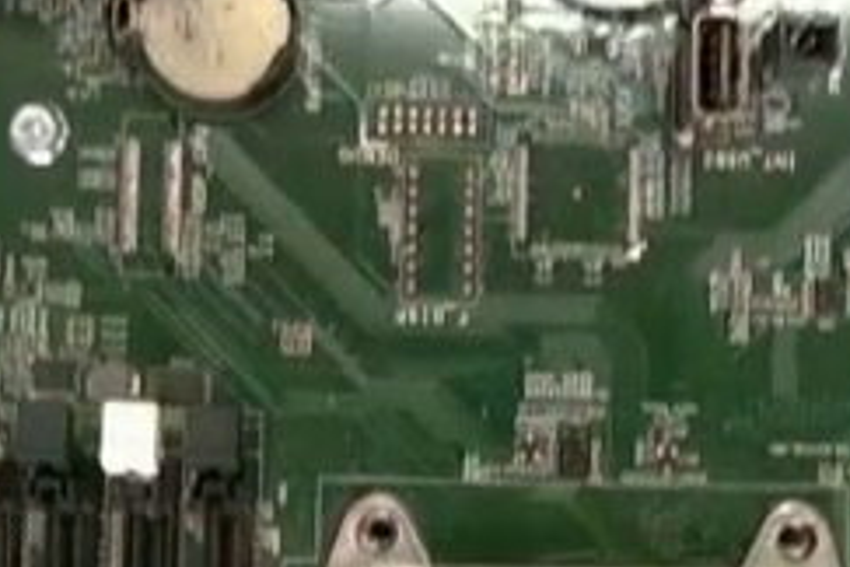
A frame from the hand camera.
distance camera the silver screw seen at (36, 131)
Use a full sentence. Looking through the camera, the silver screw seen at (36, 131) is about 183 mm away.
